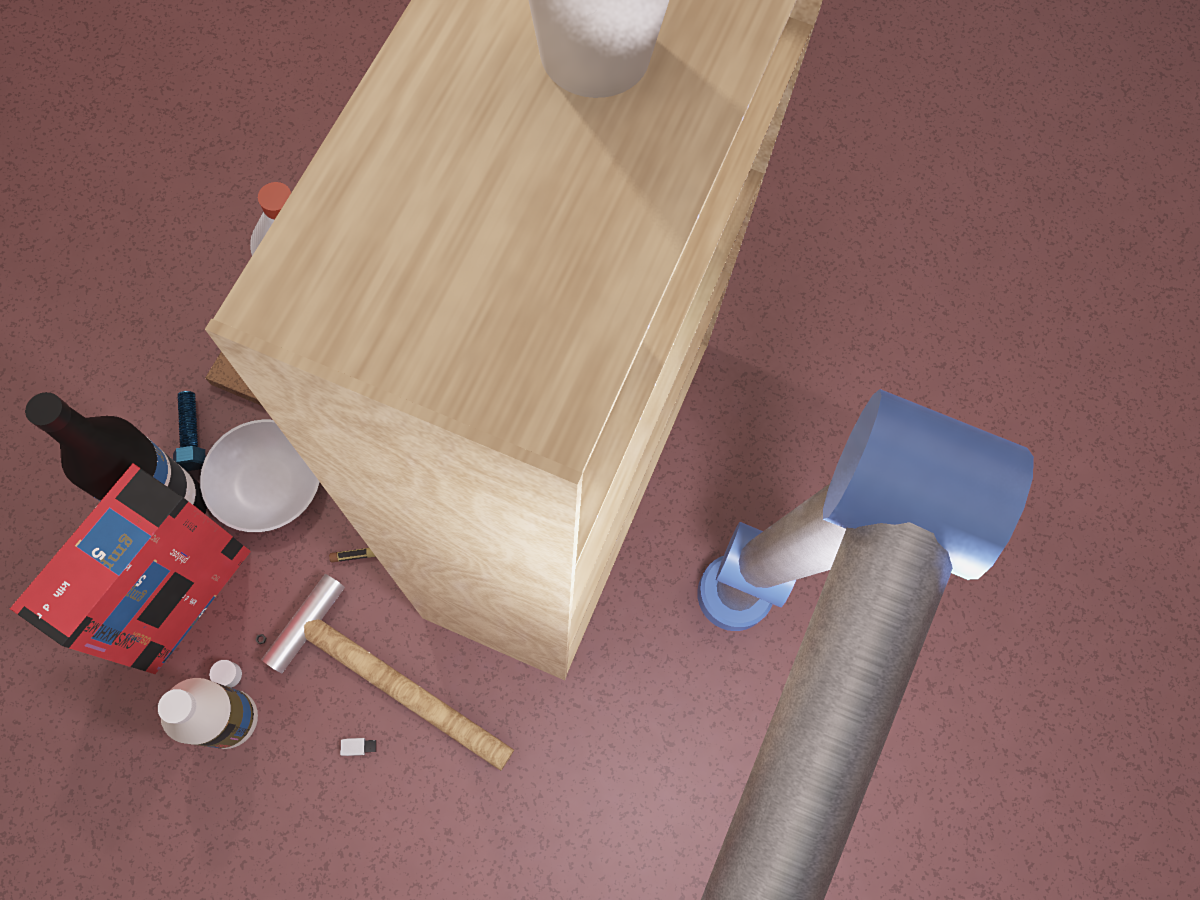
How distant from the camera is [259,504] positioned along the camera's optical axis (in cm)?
112.8

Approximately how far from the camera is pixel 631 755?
105.9 cm

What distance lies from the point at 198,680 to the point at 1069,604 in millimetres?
934

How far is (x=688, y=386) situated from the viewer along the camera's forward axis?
119.5cm

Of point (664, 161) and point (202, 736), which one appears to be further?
point (202, 736)

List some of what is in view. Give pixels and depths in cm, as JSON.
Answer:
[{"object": "hammer", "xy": [377, 672], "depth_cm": 105.2}, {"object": "plug", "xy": [357, 746], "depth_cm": 104.4}]

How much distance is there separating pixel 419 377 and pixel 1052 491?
0.976 m

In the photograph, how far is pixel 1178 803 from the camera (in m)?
1.066

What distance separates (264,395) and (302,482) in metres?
0.682

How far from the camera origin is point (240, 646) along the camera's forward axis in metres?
1.080

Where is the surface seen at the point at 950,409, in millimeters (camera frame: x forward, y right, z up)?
(1205, 423, 49)

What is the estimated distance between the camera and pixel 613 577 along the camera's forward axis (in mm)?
1121

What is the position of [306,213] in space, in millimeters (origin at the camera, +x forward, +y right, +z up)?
(440, -129, 104)

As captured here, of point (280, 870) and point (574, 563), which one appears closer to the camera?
point (574, 563)

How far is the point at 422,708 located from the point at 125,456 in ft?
1.262

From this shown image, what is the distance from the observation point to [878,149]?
1.324 m

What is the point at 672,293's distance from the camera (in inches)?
24.97
